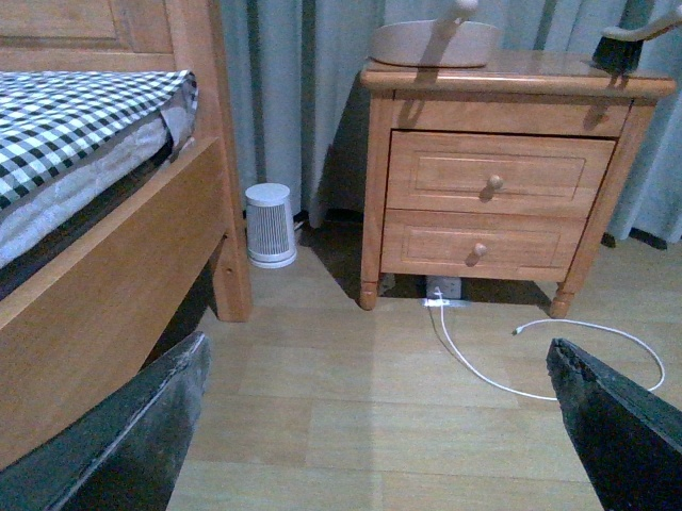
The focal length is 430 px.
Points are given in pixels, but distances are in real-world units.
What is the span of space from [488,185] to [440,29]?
27.7cm

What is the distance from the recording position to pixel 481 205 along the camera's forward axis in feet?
2.604

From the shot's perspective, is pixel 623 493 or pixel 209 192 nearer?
pixel 623 493

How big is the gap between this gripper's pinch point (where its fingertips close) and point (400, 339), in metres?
0.813

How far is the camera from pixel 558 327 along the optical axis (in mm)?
926

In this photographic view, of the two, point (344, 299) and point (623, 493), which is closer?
point (623, 493)

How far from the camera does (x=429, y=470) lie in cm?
64.7

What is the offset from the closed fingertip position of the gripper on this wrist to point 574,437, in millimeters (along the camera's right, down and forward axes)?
(42, 17, -10)

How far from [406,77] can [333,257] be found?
0.596 meters

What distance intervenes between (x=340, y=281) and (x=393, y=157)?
407 mm

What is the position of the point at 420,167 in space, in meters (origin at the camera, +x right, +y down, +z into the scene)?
(0.144, -0.169, 0.766)

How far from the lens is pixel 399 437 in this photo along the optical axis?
69.6 centimetres

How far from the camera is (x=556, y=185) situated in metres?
0.760

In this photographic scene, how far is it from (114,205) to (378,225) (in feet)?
1.632

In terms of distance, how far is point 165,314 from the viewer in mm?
508

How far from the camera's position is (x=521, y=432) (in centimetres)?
70.2

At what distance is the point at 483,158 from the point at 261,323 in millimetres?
563

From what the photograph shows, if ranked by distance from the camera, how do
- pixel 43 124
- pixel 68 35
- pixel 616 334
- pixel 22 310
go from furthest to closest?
pixel 616 334
pixel 68 35
pixel 43 124
pixel 22 310

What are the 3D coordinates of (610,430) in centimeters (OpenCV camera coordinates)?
(5.2, 3.3, 8.1)

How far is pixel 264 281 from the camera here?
106.7 centimetres

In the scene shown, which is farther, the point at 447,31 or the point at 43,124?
the point at 447,31

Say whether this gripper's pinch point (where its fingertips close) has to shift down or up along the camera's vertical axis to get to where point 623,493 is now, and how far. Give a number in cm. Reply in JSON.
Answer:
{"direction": "down", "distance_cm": 2.2}

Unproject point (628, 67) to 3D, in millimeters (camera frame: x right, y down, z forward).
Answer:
(462, -312, 677)

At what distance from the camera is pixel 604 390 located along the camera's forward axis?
82mm

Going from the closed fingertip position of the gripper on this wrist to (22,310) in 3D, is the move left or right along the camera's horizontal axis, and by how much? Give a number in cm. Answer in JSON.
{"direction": "left", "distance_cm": 23.1}

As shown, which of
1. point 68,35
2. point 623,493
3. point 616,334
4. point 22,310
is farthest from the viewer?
point 616,334

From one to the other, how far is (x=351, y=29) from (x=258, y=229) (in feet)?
1.740
